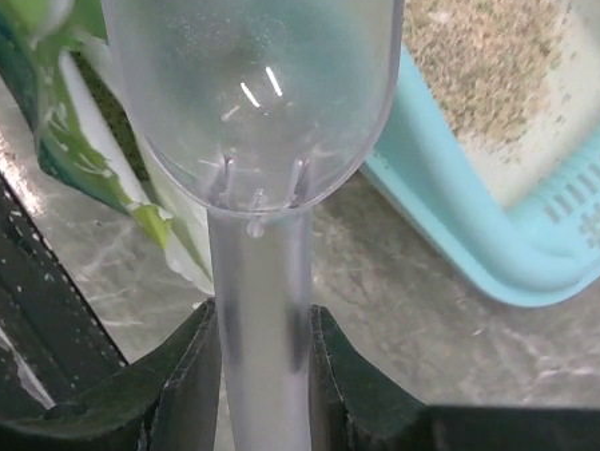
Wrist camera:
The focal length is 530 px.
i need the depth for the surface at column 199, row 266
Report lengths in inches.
The distance between the lens and the surface at column 199, row 266 is 8.7 inches.

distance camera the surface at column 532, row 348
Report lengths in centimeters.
Looking through the camera, the surface at column 532, row 348 is about 51.8 centimeters away.

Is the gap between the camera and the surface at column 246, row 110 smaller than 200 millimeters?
Yes.

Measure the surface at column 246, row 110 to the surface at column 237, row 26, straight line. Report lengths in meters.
Taking depth into account, the surface at column 246, row 110 and the surface at column 237, row 26 are 0.017 meters apart.

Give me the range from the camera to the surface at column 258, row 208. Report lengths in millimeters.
The z-distance from the camera to the surface at column 258, row 208 is 114 millimeters.

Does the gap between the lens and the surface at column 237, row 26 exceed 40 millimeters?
Yes.

